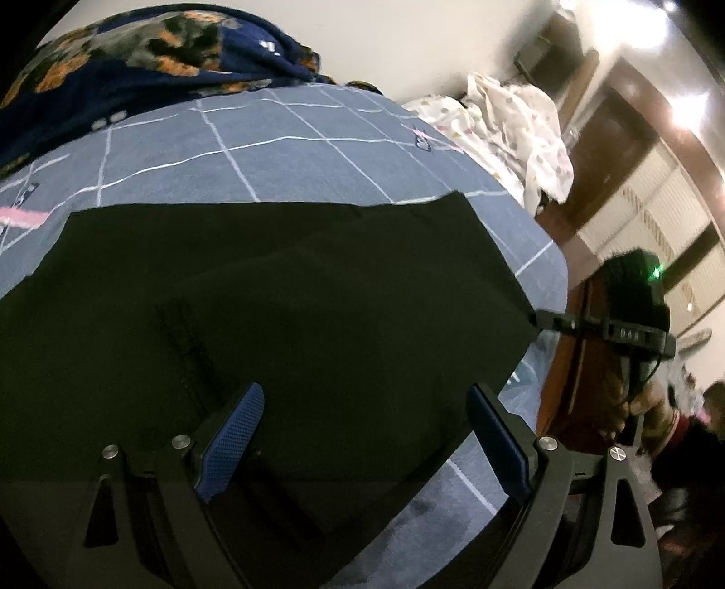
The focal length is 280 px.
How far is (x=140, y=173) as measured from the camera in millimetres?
160

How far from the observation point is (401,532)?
0.343ft

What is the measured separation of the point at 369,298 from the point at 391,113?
0.492m

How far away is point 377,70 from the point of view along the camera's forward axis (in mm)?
585

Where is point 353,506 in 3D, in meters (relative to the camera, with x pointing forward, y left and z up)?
(0.099, 0.004, -0.087)

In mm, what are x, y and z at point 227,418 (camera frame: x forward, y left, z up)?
(79, 45, -37)

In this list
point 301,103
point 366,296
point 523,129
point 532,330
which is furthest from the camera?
point 523,129

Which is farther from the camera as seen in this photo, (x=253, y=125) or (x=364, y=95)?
(x=364, y=95)

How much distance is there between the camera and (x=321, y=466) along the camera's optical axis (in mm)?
104

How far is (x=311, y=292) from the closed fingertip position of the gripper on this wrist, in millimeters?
53

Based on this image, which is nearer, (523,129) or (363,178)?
(363,178)

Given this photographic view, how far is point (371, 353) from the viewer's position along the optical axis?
145 mm

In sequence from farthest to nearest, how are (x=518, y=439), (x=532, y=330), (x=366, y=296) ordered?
(x=532, y=330)
(x=366, y=296)
(x=518, y=439)

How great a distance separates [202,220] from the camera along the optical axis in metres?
0.144

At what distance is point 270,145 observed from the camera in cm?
24.0

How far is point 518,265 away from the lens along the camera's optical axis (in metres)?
0.299

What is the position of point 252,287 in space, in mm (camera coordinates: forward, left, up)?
(135, 57, 10)

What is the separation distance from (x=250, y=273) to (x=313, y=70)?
595 millimetres

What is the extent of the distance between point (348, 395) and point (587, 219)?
4315 millimetres

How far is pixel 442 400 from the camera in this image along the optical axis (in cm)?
14.8

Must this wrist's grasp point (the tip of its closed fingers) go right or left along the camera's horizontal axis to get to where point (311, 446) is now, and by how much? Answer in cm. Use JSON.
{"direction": "left", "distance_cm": 2.2}

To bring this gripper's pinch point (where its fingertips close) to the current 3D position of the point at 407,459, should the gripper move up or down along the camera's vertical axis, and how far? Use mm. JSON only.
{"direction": "down", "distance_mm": 40}

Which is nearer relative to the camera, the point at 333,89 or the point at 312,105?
the point at 312,105

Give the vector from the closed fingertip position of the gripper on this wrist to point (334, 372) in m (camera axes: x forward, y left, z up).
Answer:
(0.001, 0.014, 0.003)

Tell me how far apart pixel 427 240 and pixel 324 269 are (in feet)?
0.329

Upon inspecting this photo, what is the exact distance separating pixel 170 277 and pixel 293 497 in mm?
122

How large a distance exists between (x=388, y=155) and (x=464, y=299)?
231 millimetres
